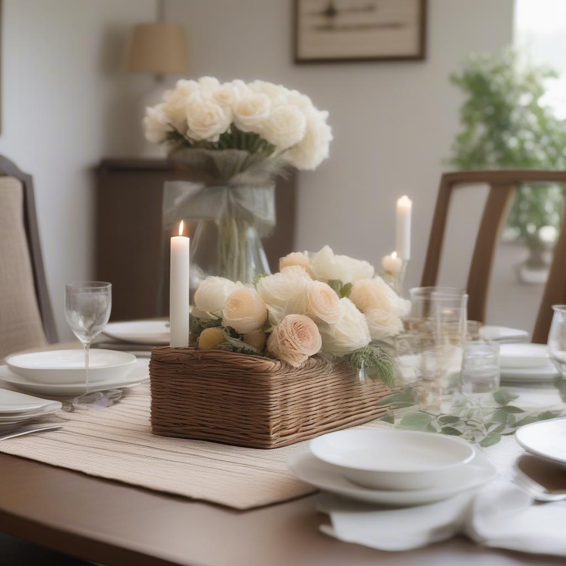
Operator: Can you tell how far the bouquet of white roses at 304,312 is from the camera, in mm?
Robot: About 1850 millimeters.
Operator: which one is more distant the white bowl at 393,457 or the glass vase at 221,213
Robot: The glass vase.
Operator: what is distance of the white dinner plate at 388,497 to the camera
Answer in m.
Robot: About 1.512 meters.
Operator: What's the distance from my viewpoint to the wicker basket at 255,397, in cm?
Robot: About 178.1 centimeters.
